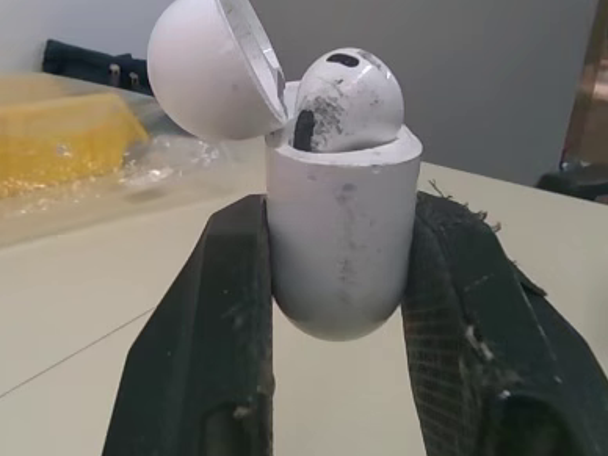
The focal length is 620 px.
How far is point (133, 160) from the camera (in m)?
0.555
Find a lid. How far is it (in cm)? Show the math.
Pixel: (217, 80)
Opposite edges: (154, 94), (270, 42)
Size in the image = √((270 − 154)² + (94 − 42)²) = 127 px
True size ≈ 1.6 cm
Distance from the camera = focal length × true size ÷ size in the image = 620 × 1.6 ÷ 127 = 7.8 cm
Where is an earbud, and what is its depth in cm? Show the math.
Pixel: (350, 97)
Opposite edges: (296, 100), (403, 100)
Size in the image = 403 − 296 = 107 px
True size ≈ 1.4 cm
Distance from the camera = focal length × true size ÷ size in the image = 620 × 1.4 ÷ 107 = 8.1 cm
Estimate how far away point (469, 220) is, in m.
0.081
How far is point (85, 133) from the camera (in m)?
0.536
